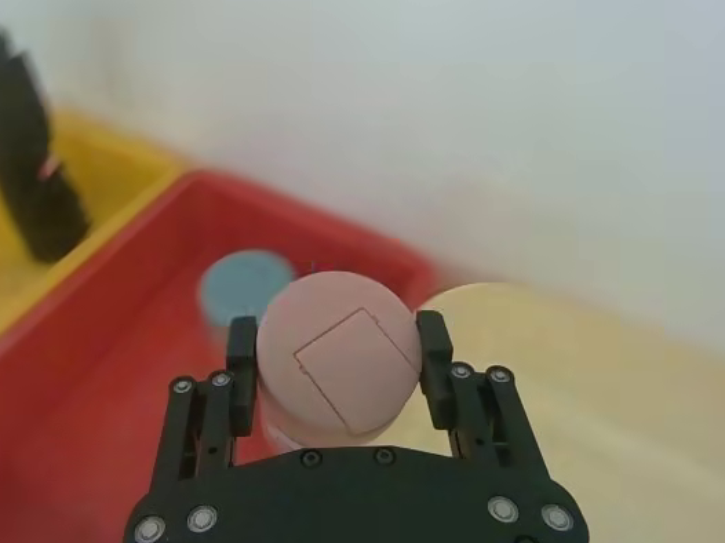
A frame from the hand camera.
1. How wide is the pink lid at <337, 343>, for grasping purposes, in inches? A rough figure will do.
About 2 in across.
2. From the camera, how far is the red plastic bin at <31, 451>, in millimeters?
295 mm, roughly.
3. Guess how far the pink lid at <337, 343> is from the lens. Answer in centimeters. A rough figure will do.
Its depth is about 16 cm.
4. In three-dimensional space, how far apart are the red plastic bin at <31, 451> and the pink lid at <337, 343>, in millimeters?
Roughly 231 mm.
